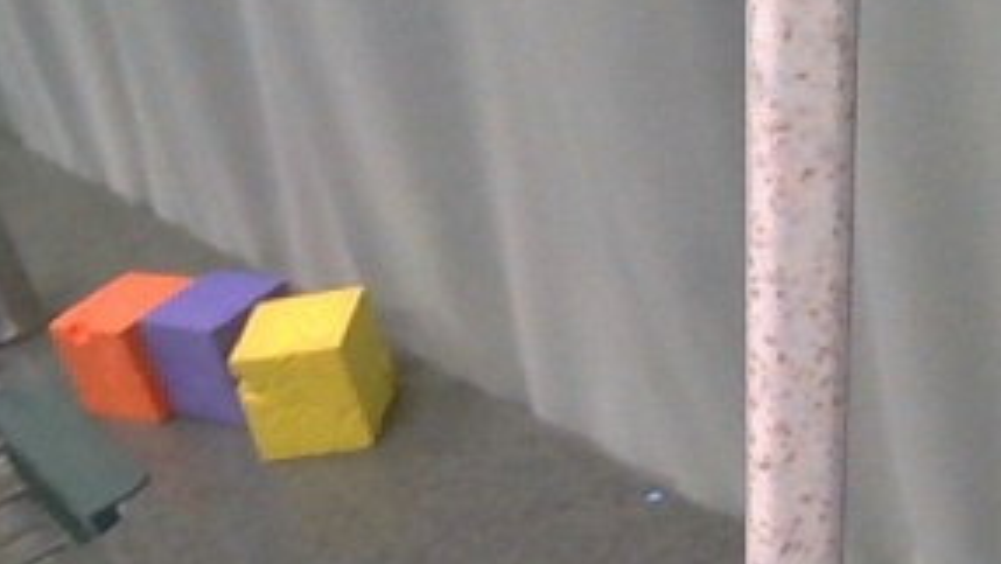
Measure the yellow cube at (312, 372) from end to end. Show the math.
True size ≈ 8.3 cm
Endpoints: (293, 295), (331, 448)
Size in the image = √((331 - 293)² + (448 - 295)²) = 158 px
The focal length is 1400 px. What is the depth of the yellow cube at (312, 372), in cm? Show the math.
Distance = focal length × true size / size in the image = 1400 × 8.3 / 158 = 73.5 cm
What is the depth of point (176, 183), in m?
0.98
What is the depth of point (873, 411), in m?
0.48
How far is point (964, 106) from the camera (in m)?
0.38
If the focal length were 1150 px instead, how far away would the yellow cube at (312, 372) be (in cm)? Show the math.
Distance = focal length × true size / size in the image = 1150 × 8.3 / 158 = 60.4 cm
